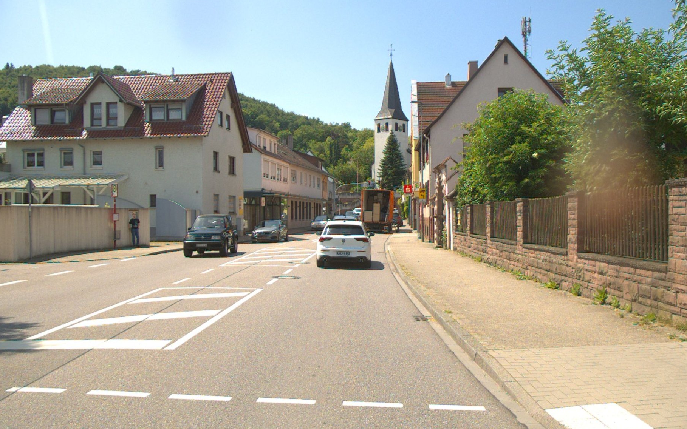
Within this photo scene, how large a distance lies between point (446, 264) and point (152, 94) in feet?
102

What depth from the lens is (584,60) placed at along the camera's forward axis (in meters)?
11.1

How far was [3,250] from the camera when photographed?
2353 centimetres

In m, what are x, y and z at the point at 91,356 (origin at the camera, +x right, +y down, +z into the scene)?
(-2.71, 1.46, 6.61)

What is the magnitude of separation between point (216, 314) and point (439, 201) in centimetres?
2511

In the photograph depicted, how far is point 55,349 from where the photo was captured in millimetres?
7071

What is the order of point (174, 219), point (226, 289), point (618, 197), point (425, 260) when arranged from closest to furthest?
point (618, 197) → point (226, 289) → point (425, 260) → point (174, 219)

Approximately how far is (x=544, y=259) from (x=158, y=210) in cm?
3202

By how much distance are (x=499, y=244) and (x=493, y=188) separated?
326 cm

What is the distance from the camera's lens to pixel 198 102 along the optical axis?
43476 millimetres

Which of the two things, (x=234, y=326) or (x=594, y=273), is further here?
(x=594, y=273)

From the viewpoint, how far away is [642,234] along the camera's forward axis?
29.5 feet

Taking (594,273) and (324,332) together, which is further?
(594,273)

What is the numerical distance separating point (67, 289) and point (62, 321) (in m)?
4.98

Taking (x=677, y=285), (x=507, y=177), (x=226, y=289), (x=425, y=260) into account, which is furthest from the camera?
(x=425, y=260)

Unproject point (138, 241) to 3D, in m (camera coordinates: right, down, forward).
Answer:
(-10.63, 1.35, 31.78)

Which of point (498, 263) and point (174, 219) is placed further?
point (174, 219)

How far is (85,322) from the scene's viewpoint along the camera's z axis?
8.93 meters

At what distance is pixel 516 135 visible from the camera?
19051mm

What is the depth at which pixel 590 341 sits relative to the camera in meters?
7.13

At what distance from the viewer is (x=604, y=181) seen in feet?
35.0

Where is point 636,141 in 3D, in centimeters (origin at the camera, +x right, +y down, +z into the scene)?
(518, -123, 1071)

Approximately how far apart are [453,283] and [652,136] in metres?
5.29
